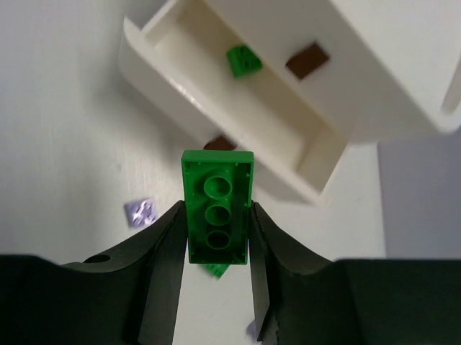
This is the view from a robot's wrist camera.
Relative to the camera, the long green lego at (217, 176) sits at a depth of 4.9 inches.
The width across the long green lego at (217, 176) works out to 1.2 inches.
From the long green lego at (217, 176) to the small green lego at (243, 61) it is 9.3 inches.
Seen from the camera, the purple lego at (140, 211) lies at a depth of 13.8 inches.
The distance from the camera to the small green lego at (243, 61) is 12.6 inches.
